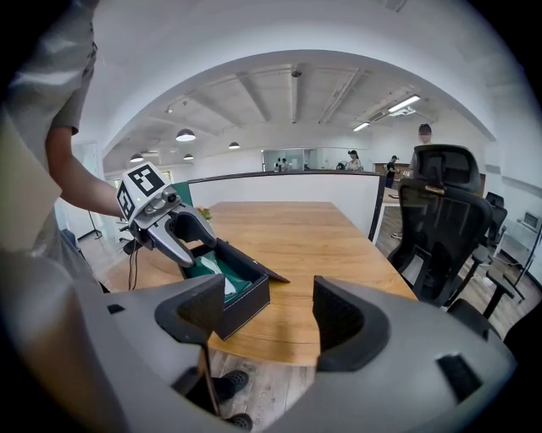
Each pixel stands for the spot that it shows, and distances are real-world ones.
Input: I want to know how far point <286, 316> is from point <369, 132>. No need to be exact.
Output: around 7.4 meters
Input: Am I right that point <311, 110> is closer to the camera than point <286, 316>, or not? True or false?
Output: false
Input: Point <303, 228>: more than 0.9 meters from the lens or not? True or false?
Output: false
Input: Tell me how far it is between point <267, 102> and point <229, 154>. No need to be exact.
Output: around 2.8 meters
Input: how far apart point <333, 143> and point <303, 228>
No need to be exact.
Output: around 6.2 meters
Input: Does point <267, 102> appear closer to the camera than point <369, 132> in this picture? True or false?
Output: true
Input: Say whether point <333, 143> is located less than 7 meters from the camera that shot this. True or false?
Output: true
Input: From the viewpoint of this shot, is point <229, 154> under 3 meters away? True or false?
Output: false
